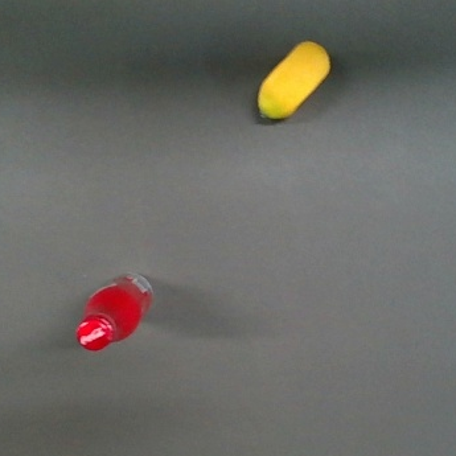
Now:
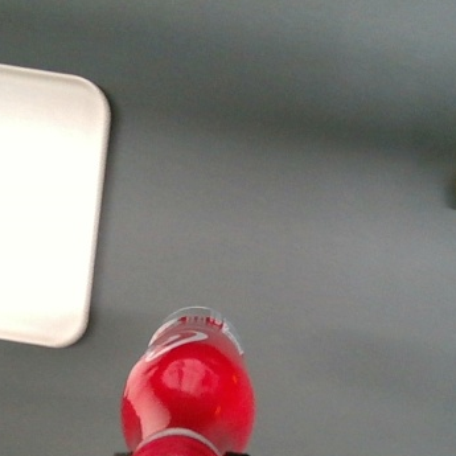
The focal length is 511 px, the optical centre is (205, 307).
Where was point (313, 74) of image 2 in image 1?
[105, 22]
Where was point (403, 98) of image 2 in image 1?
[192, 29]
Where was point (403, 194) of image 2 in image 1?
[211, 118]
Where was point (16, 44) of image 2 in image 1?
out of view
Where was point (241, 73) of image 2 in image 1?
[38, 33]
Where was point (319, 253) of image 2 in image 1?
[145, 186]
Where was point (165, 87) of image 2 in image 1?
out of view
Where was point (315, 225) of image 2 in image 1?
[136, 161]
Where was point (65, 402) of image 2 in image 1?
out of view
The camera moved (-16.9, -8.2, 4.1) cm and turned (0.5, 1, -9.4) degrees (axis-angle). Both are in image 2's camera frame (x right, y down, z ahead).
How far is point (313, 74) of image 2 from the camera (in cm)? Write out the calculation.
Same point in image 1: (105, 22)
Lens distortion: small
Corrected for the turn = (105, 22) rotated by (-0.5, -1, 9.4) degrees = (144, 14)
Disparity in x = 144 - 313 = -169 px
Pixels from centre = 144 - 205 = -61 px
Depth = (focal length * move right - pixels from centre * move ahead) / disparity = (511 * (-16.9) - (-61) * 4.1) / (-169) = (-8635.9 - (-250.1)) / (-169) = -8385.8 / (-169) = 49.6 cm
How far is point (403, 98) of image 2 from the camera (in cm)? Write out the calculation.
Same point in image 1: (192, 29)
Lens distortion: small
Corrected for the turn = (192, 29) rotated by (-0.5, -1, 9.4) degrees = (228, 36)
Disparity in x = 228 - 403 = -175 px
Pixels from centre = 228 - 205 = 23 px
Depth = (focal length * move right - pixels from centre * move ahead) / disparity = (511 * (-16.9) - 23 * 4.1) / (-175) = (-8635.9 - 94.3) / (-175) = -8730.2 / (-175) = 49.9 cm
